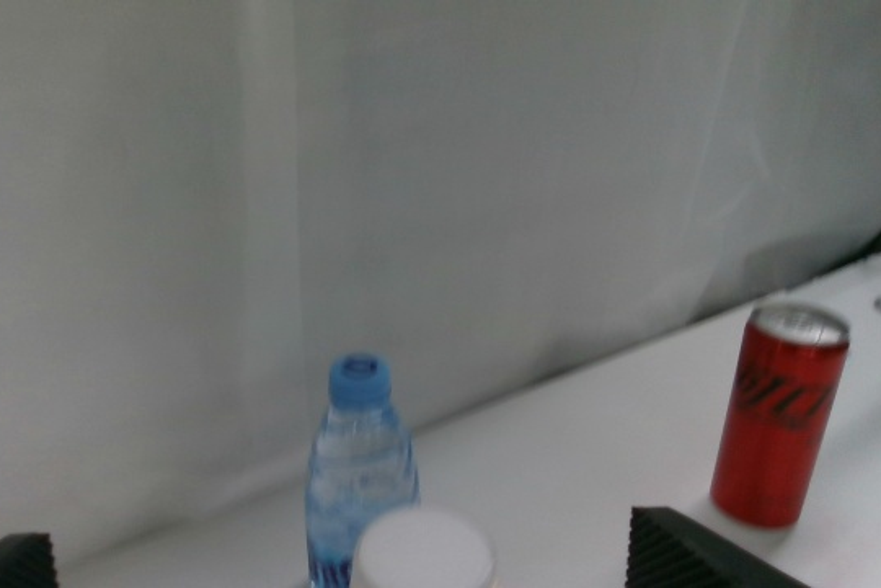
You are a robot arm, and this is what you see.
Question: What's the camera's distance to the can?
(A) 410 millimeters (B) 237 millimeters (C) 708 millimeters (D) 1224 millimeters
Answer: (A)

Question: What's the minimum gripper opening that fits around the blue cap?
(A) 27 millimeters (B) 14 millimeters (C) 53 millimeters
Answer: (A)

Question: How far into the scene is the blue cap, counting from the camera?
(A) 335 millimeters (B) 178 millimeters
Answer: (A)

Question: what is distance of the bottle at pixel (361, 484) to the camera
(A) 680 millimeters (B) 335 millimeters
Answer: (B)

